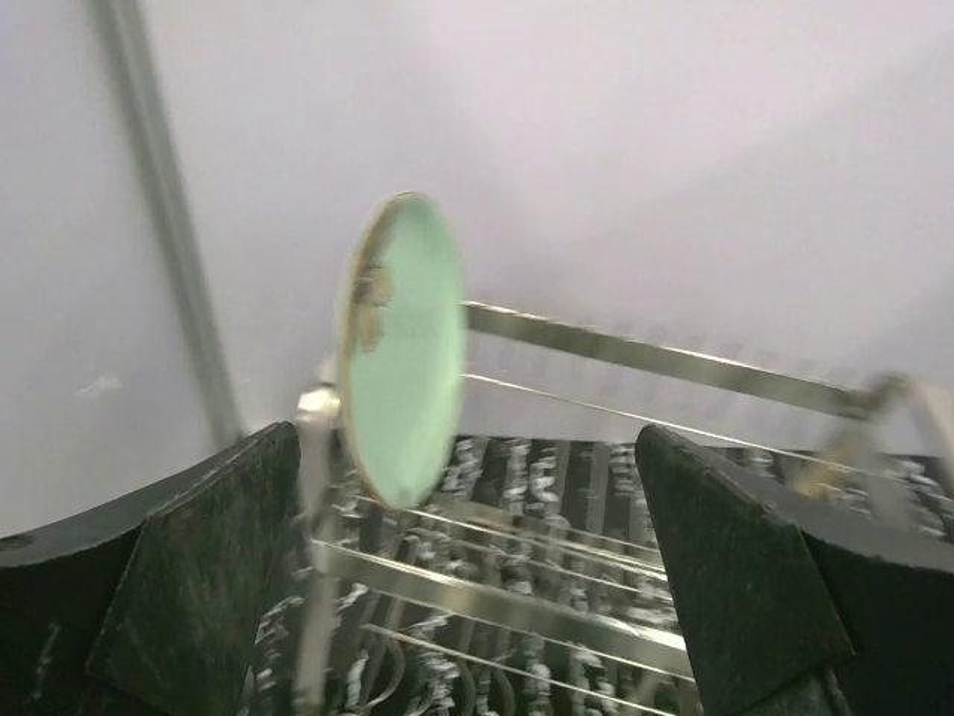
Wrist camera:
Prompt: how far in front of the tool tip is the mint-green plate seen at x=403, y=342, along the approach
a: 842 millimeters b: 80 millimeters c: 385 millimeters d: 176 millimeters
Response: d: 176 millimeters

